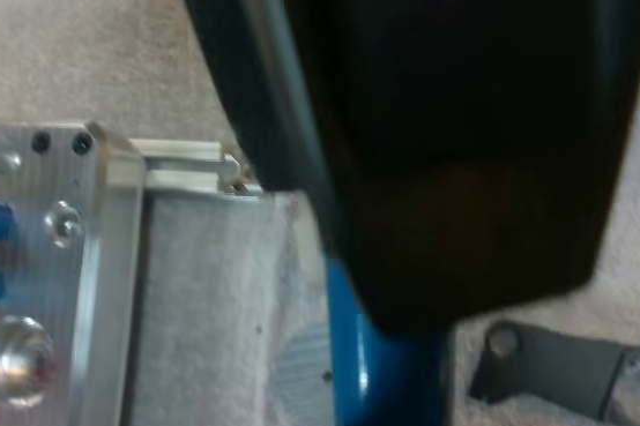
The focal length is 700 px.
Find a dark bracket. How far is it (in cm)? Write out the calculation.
Pixel: (570, 371)
Endpoints: (580, 413), (599, 341)
Size in the image = √((599 - 580)² + (413 - 341)²) = 74 px
Actual size ≈ 3.3 cm
Depth = focal length · actual size / size in the image = 700 · 3.3 / 74 = 31.2 cm
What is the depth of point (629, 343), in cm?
31.9
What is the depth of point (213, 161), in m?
0.350
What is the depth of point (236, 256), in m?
0.367
